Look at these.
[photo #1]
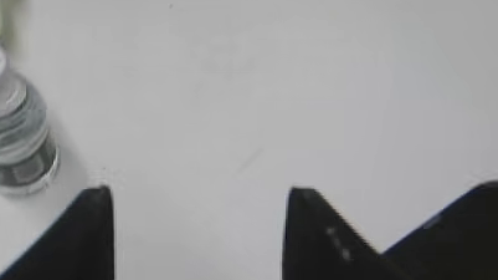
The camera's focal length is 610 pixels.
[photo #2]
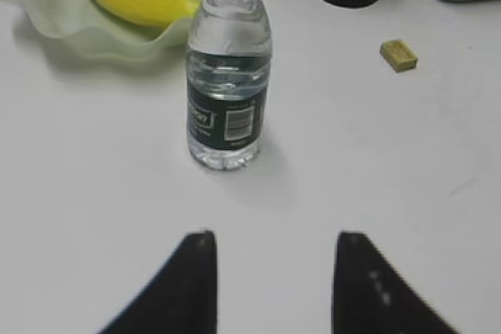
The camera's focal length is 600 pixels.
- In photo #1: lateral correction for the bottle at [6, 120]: Left: 11.9 cm
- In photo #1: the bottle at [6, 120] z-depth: 39.3 cm
